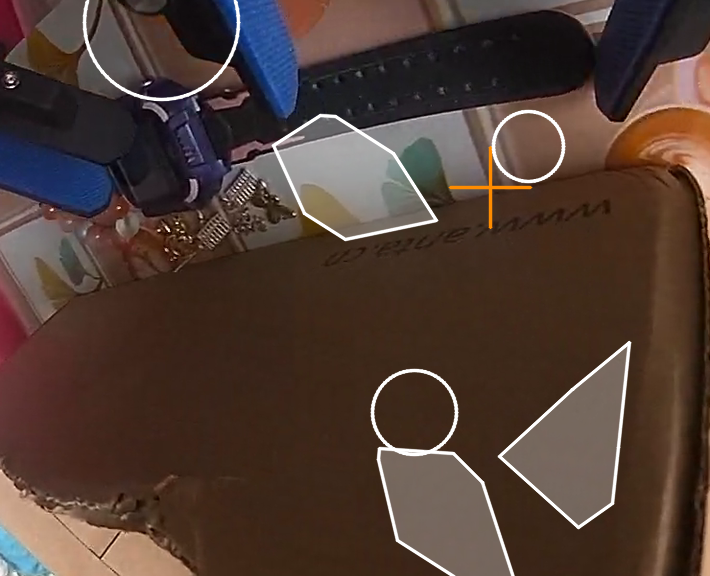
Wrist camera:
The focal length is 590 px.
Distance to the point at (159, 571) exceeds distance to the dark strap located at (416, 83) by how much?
170 mm

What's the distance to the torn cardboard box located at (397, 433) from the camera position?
82 mm

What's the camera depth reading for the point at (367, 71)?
137 mm

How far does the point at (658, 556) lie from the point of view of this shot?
48 mm

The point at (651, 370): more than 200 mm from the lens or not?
no

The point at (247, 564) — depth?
72 mm

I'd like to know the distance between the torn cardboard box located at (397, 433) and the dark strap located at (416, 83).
87 mm

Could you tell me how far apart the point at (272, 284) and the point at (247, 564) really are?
95 mm

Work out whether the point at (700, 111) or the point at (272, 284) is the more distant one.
the point at (272, 284)

